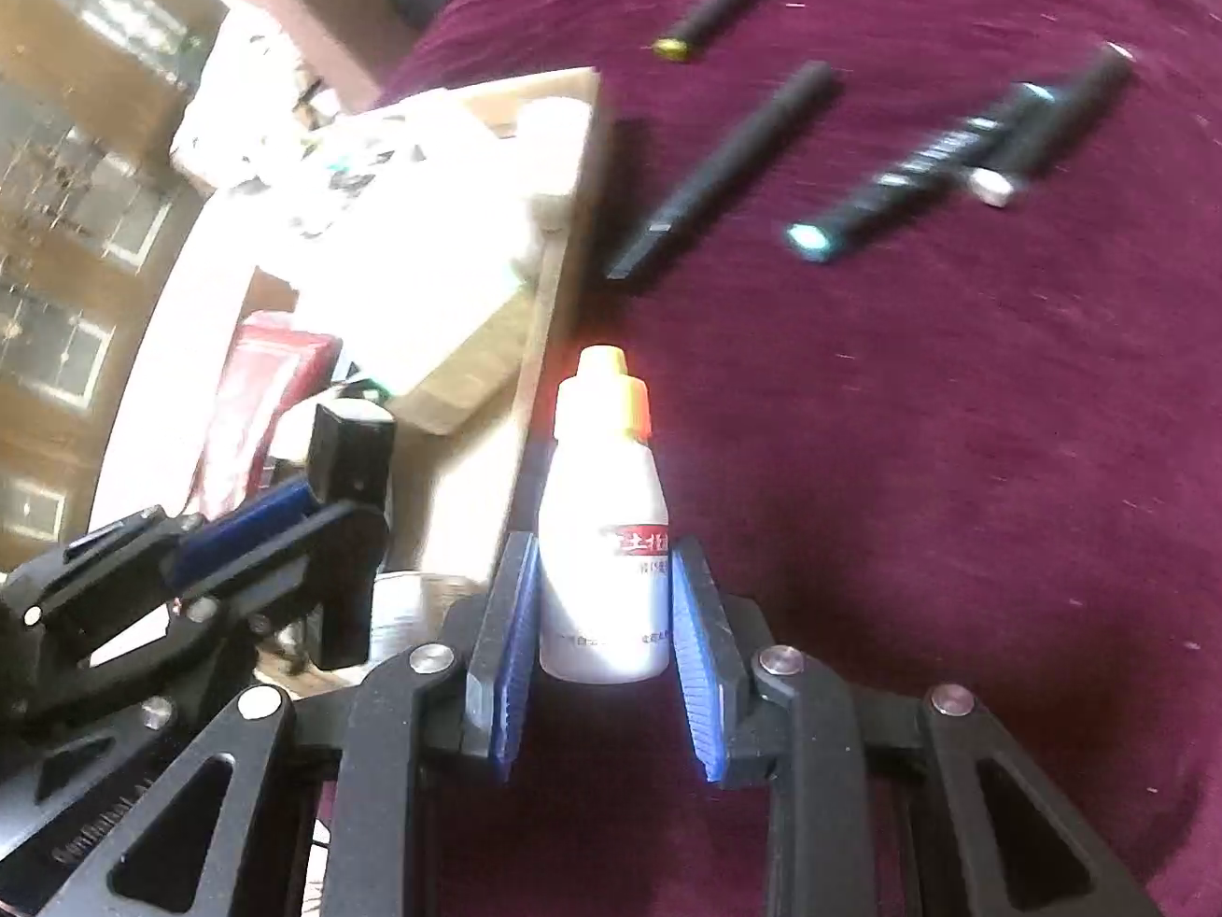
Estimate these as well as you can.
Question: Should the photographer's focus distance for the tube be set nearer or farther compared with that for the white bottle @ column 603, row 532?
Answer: Farther.

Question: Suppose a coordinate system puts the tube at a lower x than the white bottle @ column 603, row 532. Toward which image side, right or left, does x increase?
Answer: Right.

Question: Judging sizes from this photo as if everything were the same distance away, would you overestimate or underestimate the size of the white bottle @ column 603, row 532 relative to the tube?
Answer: Overestimate.

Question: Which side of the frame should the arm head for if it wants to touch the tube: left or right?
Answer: Left.

